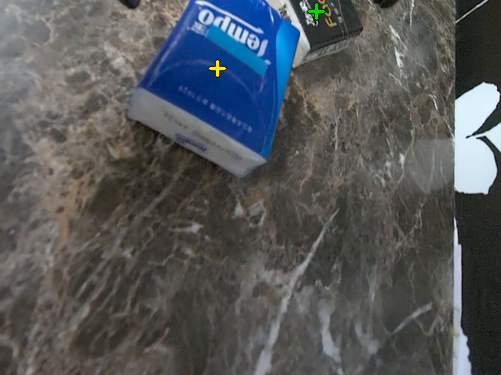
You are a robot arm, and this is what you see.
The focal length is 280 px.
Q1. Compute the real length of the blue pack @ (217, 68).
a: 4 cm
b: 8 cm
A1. b

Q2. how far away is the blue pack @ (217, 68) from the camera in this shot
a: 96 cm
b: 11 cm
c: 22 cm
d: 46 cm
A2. b

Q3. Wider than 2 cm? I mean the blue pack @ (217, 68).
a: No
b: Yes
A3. b

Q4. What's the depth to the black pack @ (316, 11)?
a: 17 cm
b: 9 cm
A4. a

